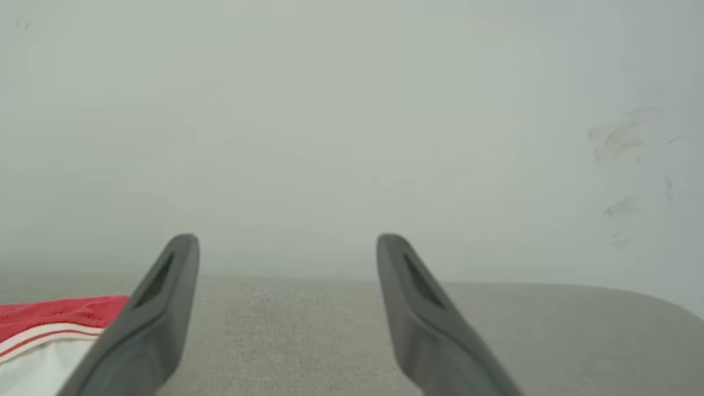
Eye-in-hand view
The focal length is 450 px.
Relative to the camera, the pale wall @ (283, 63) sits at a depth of fifty-four centimetres.
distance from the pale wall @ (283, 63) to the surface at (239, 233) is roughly twenty-three centimetres
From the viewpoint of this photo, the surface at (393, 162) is fifty-eight centimetres away.
